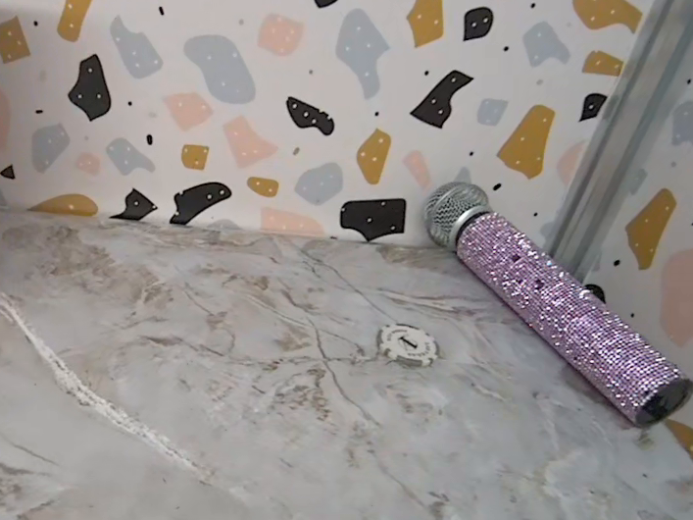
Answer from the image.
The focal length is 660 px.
<question>Report the depth value at the spot at (139,8). A rough figure will do.</question>
<answer>The camera sees the spot at (139,8) at a depth of 19in.</answer>
<question>In three-dimensional space, how far apart are the spot at (410,90) and the spot at (451,224)? A rough figure will do.</question>
<answer>A straight line from the spot at (410,90) to the spot at (451,224) would be 4in long.</answer>
<question>Tell me how far into the scene the spot at (451,224) sits, measured from the camera. A rough figure will do.</question>
<answer>The spot at (451,224) lies at roughly 22in from the camera.</answer>
<question>What's the as-the-crow-flies distance from the spot at (139,8) to the spot at (355,390)? A rough figure will do.</question>
<answer>Between the spot at (139,8) and the spot at (355,390), the distance is 12in.</answer>
<question>dist the spot at (9,31) to the spot at (164,37)? A rough figure will do.</question>
<answer>The distance separating the spot at (9,31) and the spot at (164,37) is roughly 4in.</answer>
<question>Please compare the spot at (164,37) and the spot at (355,390) and say which is nearer to the camera.</question>
<answer>Out of the spot at (164,37) and the spot at (355,390), closest to the camera is the spot at (355,390).</answer>
<question>In this image, is the spot at (410,90) over 10in away from the camera?</question>
<answer>Yes.</answer>
<question>How much distance separates the camera from the spot at (9,31)? A rough figure will do.</question>
<answer>Looking through the camera, the spot at (9,31) is about 18in away.</answer>
